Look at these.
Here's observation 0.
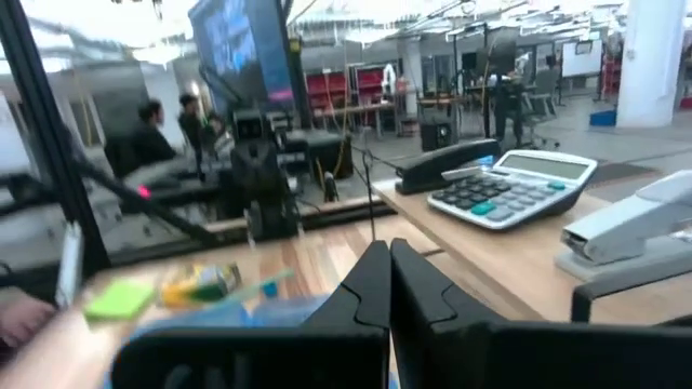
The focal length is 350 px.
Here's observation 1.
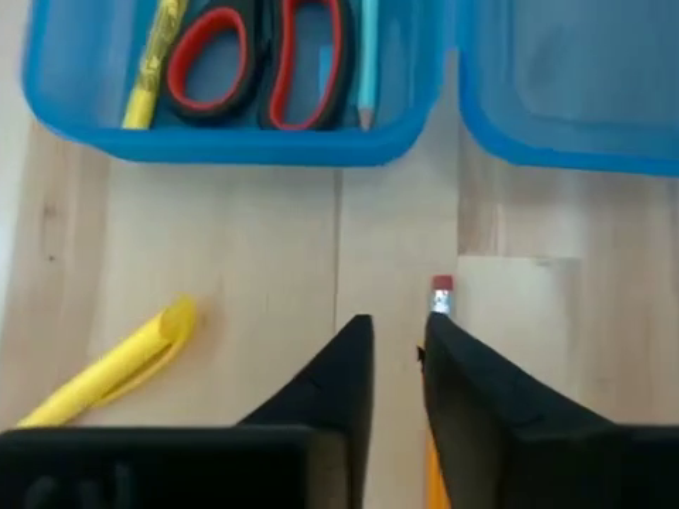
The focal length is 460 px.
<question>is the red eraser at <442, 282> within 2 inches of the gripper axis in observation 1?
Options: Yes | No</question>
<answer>Yes</answer>
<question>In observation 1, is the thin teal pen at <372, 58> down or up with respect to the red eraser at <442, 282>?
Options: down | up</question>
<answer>up</answer>
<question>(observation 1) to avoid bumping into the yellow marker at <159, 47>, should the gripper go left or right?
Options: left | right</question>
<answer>right</answer>
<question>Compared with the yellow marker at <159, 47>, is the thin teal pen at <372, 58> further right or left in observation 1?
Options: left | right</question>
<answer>right</answer>
